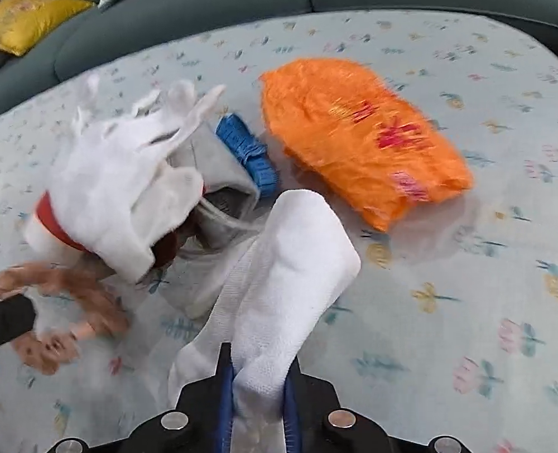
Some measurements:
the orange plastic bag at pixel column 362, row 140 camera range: 16.7 centimetres
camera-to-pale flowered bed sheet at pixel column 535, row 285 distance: 13.5 centimetres
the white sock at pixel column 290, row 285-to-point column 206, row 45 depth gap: 23.3 centimetres
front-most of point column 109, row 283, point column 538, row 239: point column 538, row 239
